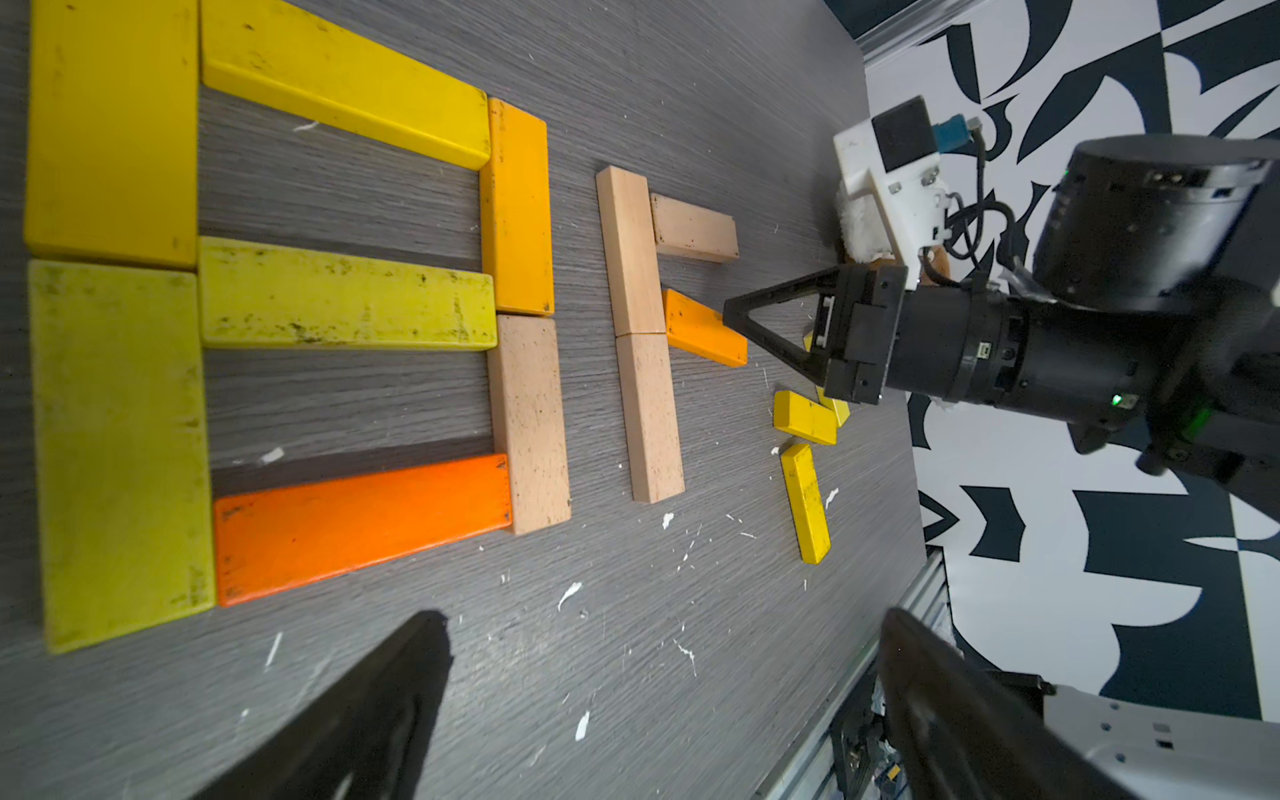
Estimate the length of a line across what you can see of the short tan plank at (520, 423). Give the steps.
True span ≈ 3.2 cm
Edge pixels: (492, 426), (563, 420)
Span in pixels = √((563 - 492)² + (426 - 420)²) = 71 px
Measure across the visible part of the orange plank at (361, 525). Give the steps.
True span ≈ 2.8 cm
Edge pixels: (354, 477), (368, 565)
Span in pixels = √((368 - 354)² + (565 - 477)²) = 89 px
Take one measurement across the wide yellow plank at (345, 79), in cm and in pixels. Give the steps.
True span ≈ 3.2 cm
Edge pixels: (331, 125), (359, 36)
Span in pixels = √((359 - 331)² + (125 - 36)²) = 93 px
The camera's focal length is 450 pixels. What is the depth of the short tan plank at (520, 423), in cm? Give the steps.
Depth = focal length · true span / span in pixels = 450 · 3.2 / 71 = 20.3 cm
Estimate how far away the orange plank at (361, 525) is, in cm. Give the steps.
Depth = focal length · true span / span in pixels = 450 · 2.8 / 89 = 14.2 cm
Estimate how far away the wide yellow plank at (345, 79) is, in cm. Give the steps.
Depth = focal length · true span / span in pixels = 450 · 3.2 / 93 = 15.5 cm
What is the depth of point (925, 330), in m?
0.226
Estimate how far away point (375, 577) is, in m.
0.164
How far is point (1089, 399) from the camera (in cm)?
20.7
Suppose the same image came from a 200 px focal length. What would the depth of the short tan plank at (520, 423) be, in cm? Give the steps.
Depth = focal length · true span / span in pixels = 200 · 3.2 / 71 = 9.0 cm
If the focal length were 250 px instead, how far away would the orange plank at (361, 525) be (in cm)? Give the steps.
Depth = focal length · true span / span in pixels = 250 · 2.8 / 89 = 7.9 cm
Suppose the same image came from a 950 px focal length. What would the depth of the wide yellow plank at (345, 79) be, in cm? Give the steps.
Depth = focal length · true span / span in pixels = 950 · 3.2 / 93 = 32.7 cm
